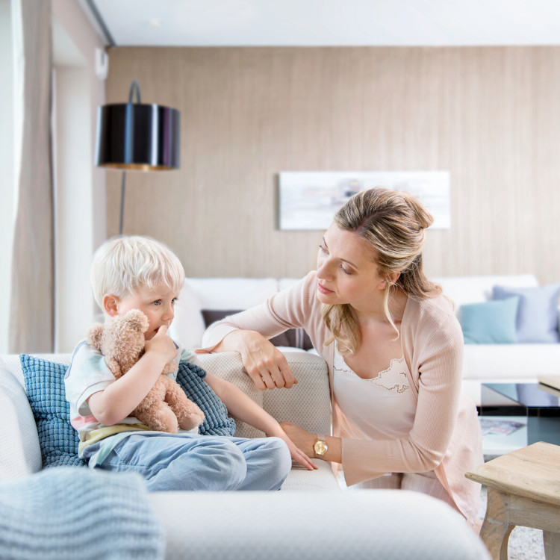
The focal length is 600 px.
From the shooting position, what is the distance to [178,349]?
150 cm

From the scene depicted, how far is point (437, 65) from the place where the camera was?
16.5ft

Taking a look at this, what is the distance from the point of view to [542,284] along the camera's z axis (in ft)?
16.8

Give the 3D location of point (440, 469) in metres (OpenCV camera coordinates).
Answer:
(0.43, 0.50, 1.57)

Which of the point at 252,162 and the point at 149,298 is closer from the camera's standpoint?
the point at 149,298

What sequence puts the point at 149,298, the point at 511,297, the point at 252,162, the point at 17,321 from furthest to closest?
1. the point at 252,162
2. the point at 511,297
3. the point at 17,321
4. the point at 149,298

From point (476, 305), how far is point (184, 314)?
197 cm

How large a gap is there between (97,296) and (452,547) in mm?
1060

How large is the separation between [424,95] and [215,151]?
1831mm

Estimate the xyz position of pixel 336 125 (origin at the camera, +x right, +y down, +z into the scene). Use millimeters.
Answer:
(476, -1303, 5031)

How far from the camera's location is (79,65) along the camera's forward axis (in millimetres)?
4352

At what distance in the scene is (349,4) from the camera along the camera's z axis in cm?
408

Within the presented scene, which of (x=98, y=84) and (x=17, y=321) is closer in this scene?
(x=17, y=321)

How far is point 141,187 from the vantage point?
5008 millimetres

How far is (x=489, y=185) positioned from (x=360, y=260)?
13.2 ft

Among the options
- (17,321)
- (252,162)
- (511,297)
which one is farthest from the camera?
(252,162)

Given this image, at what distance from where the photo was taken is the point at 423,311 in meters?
1.51

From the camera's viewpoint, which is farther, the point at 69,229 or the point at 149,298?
the point at 69,229

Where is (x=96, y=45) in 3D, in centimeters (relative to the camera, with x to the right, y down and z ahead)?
(-142, -182, 461)

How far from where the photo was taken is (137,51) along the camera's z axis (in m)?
4.95

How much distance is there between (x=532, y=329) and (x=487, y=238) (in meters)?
1.30

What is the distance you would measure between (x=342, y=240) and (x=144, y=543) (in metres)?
1.03

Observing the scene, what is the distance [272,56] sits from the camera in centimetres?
497
